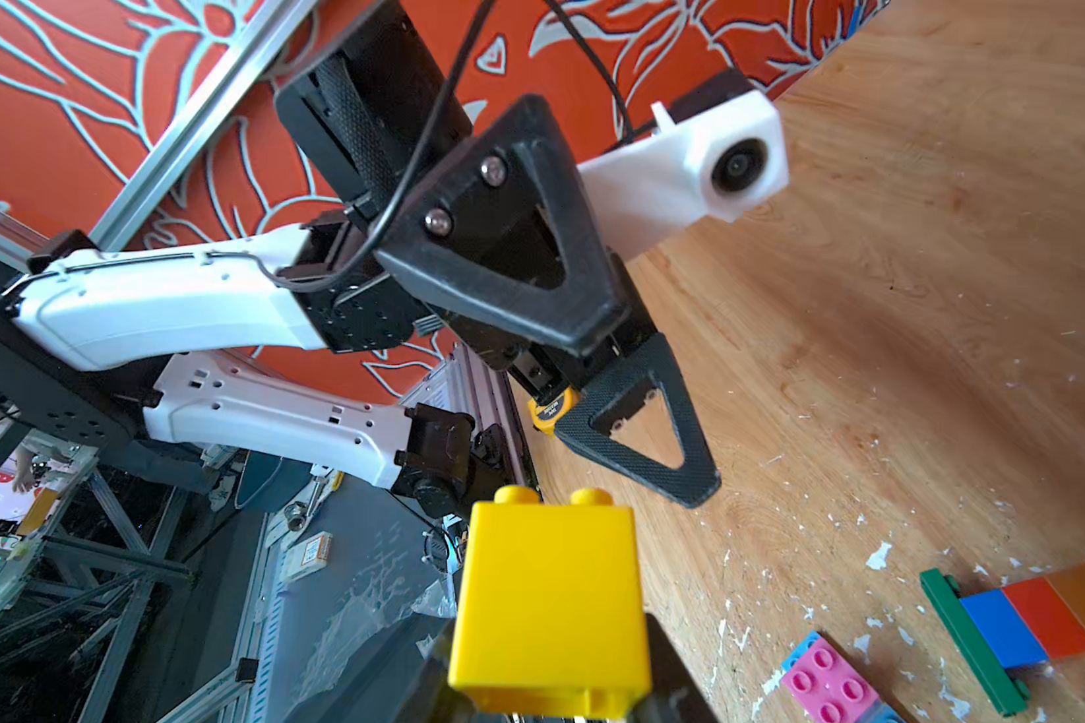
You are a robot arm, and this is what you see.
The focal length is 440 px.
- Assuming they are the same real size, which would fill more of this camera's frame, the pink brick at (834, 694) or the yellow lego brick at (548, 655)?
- The yellow lego brick
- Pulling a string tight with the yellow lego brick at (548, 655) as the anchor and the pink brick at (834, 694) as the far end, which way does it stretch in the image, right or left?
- Right
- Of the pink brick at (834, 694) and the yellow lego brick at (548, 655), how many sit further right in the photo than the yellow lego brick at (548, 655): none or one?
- One
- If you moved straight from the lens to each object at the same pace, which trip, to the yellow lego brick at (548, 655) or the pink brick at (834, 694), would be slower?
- The pink brick
